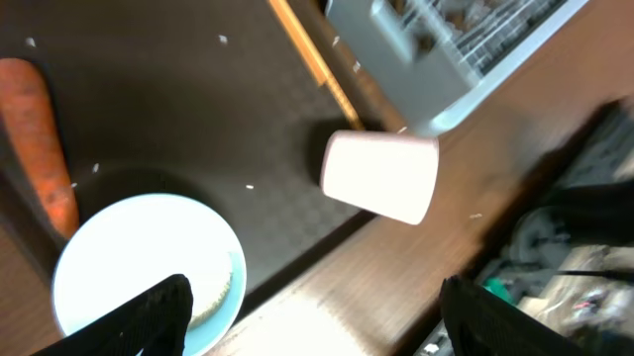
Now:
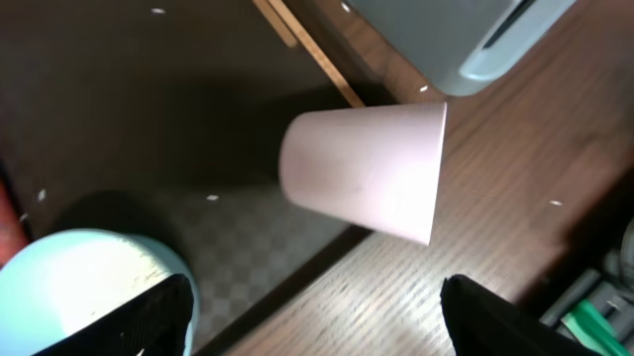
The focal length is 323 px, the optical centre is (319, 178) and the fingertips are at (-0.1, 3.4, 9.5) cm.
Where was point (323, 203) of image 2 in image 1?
[346, 194]
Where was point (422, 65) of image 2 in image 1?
[406, 113]
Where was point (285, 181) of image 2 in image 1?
[324, 176]
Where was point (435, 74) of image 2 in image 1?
[414, 120]
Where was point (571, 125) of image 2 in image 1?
[484, 168]
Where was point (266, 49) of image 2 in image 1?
[303, 83]
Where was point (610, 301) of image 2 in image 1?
[508, 280]
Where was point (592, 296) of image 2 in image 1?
[497, 275]
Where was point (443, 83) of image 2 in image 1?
[418, 127]
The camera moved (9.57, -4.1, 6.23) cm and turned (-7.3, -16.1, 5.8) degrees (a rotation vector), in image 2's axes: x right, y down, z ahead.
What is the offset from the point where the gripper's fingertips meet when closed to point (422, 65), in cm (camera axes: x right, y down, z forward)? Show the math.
In image 1: (406, 113)
Lens distortion: small
Corrected for the turn = (406, 113) rotated by (7.3, 16.1, -5.8) degrees = (509, 42)
Disparity in x = 509 − 422 = 87 px
Pixels from centre = 509 − 319 = 190 px
Depth = (focal length × move right − pixels from centre × move ahead) ÷ disparity = (323 × 9.57 − 190 × 6.23) ÷ 87 = (3091.11 − 1183.7) ÷ 87 = 1907.41 ÷ 87 = 21.9 cm
Right of the camera = (x − centre x) × depth ÷ focal length = (422 − 319) × 21.9 ÷ 323 = 7.0 cm
Down from the camera = (y − centre y) × depth ÷ focal length = (65 − 178) × 21.9 ÷ 323 = -7.7 cm
From the fingertips = (right, down, depth) − fingertips = (7.0, -7.7, 21.9) − (-0.1, 3.4, 9.5) = (7.1, -11.1, 12.4) cm
If I closed now, would that point be between the fingertips? no
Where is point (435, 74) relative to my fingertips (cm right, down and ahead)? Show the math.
In image 1: (414, 120)
Lens distortion: small
Corrected for the turn = (414, 120) rotated by (7.3, 16.1, -5.8) degrees = (520, 49)
Disparity in x = 520 − 435 = 85 px
Pixels from centre = 520 − 319 = 201 px
Depth = (focal length × move right − pixels from centre × move ahead) ÷ disparity = (323 × 9.57 − 201 × 6.23) ÷ 85 = (3091.11 − 1252.23) ÷ 85 = 1838.88 ÷ 85 = 21.6 cm
Right of the camera = (x − centre x) × depth ÷ focal length = (435 − 319) × 21.6 ÷ 323 = 7.8 cm
Down from the camera = (y − centre y) × depth ÷ focal length = (74 − 178) × 21.6 ÷ 323 = -7.0 cm
From the fingertips = (right, down, depth) − fingertips = (7.8, -7.0, 21.6) − (-0.1, 3.4, 9.5) = (7.9, -10.4, 12.1) cm
If I closed now, would that point be between the fingertips? no
